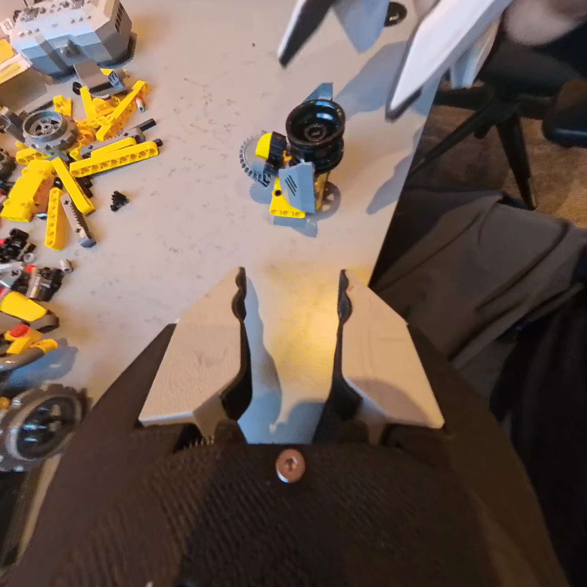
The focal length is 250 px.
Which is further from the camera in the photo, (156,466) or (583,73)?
(583,73)

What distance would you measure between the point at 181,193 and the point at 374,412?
200mm

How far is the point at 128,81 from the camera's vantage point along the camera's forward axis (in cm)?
24.2

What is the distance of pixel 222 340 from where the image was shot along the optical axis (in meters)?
0.084

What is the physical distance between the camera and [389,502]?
1.76 inches

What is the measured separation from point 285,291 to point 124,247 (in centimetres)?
12.8

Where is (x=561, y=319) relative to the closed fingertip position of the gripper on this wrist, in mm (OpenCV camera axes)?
(210, 35, 40)

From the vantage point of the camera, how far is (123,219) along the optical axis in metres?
0.191

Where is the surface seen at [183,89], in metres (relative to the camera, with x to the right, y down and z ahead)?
(-0.101, -0.189, 0.227)

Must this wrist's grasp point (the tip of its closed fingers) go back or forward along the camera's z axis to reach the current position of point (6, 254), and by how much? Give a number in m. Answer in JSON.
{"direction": "forward", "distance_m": 0.033}

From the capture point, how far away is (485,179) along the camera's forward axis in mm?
881

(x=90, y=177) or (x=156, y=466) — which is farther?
(x=90, y=177)

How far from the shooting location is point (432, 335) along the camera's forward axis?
0.223 meters

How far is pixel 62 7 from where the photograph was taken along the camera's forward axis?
22.7 cm

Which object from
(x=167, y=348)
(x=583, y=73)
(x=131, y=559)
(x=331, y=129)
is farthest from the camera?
(x=583, y=73)

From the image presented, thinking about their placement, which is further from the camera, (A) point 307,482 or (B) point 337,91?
(B) point 337,91

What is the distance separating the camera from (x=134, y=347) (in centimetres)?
15.8

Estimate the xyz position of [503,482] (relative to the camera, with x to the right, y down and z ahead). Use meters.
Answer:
(0.043, 0.039, 0.051)

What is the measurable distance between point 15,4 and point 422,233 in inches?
23.45

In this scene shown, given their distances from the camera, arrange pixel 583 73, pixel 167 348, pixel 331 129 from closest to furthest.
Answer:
pixel 167 348 → pixel 331 129 → pixel 583 73

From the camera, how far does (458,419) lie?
62mm

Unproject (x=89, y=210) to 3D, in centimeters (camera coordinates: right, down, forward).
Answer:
(-16.0, -6.5, 19.3)

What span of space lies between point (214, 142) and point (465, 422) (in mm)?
237

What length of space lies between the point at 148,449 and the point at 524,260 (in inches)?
11.98

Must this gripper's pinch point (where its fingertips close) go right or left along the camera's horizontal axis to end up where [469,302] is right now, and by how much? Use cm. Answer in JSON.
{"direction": "right", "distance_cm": 16.0}

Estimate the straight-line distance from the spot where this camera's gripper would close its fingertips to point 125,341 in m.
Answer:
0.119

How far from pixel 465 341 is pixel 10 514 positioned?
1.057 feet
